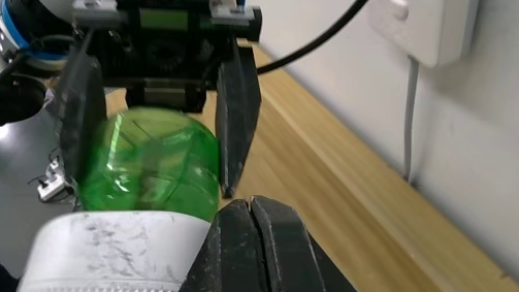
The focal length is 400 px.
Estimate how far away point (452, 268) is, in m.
0.371
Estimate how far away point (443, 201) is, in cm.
40.9
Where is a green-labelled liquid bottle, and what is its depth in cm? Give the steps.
Location: (153, 157)
Edges: (89, 156), (217, 167)
Size in pixels = √((217 − 89)² + (167 − 156)²) = 128 px
Real size ≈ 4.4 cm
Distance from the camera = focal length × real size / size in pixels = 400 × 4.4 / 128 = 13.8 cm
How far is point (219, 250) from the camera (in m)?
0.070
